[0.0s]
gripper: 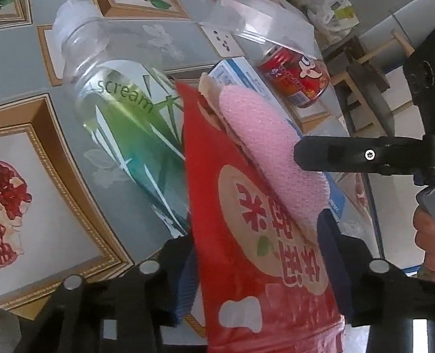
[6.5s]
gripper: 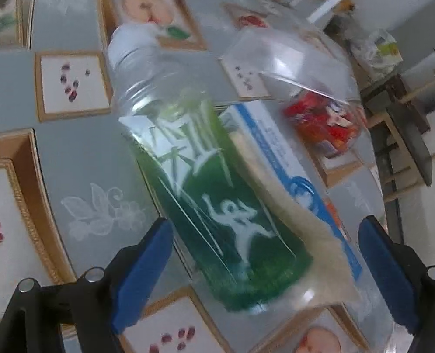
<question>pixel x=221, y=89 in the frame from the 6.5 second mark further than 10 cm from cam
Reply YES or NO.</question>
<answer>YES</answer>
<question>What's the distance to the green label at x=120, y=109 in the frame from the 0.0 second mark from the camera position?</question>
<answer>13.7 cm</answer>
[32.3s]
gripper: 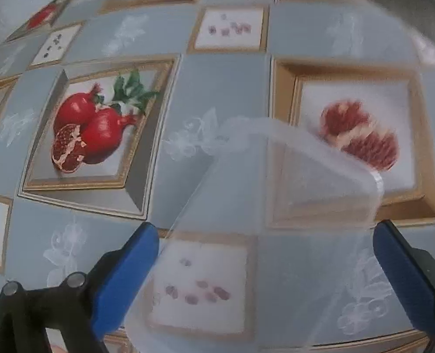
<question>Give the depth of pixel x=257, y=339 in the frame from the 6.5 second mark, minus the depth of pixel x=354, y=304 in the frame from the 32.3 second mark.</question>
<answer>5.2 cm</answer>
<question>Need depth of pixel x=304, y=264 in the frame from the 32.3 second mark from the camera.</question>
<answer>14.6 cm</answer>
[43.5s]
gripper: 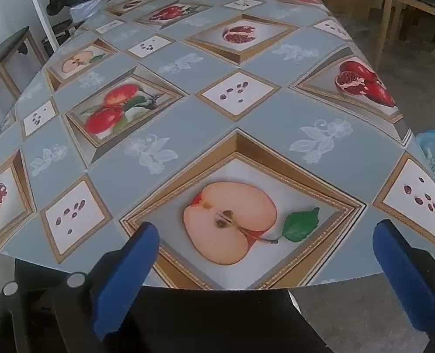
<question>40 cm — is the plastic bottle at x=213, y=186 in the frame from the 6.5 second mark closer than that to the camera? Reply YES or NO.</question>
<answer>YES</answer>
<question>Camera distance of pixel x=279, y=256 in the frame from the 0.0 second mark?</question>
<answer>12.5 cm</answer>
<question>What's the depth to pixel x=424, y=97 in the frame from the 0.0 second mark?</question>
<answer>15.6 cm</answer>
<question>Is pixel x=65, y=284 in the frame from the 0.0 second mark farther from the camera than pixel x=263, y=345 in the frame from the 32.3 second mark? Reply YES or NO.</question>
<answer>NO</answer>
